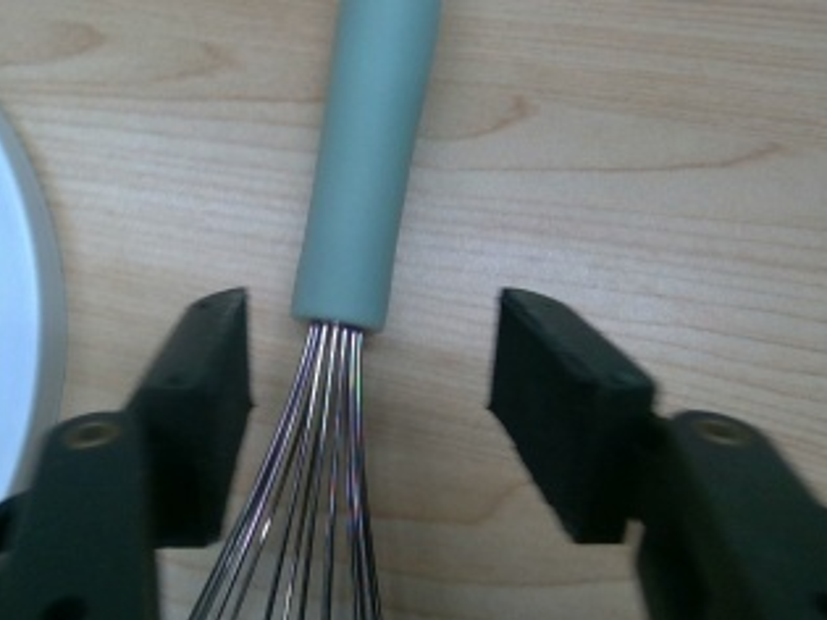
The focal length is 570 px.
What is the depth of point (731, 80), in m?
0.15
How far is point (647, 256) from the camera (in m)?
0.15
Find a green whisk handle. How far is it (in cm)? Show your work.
Pixel: (384, 38)
Edges: (322, 152), (407, 166)
Size in pixels = √((407 - 322)² + (166 - 152)²) = 86 px
Physical size ≈ 2.0 cm
Distance = focal length × physical size / size in pixels = 570 × 2.0 / 86 = 13.3 cm
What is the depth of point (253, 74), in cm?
15.4
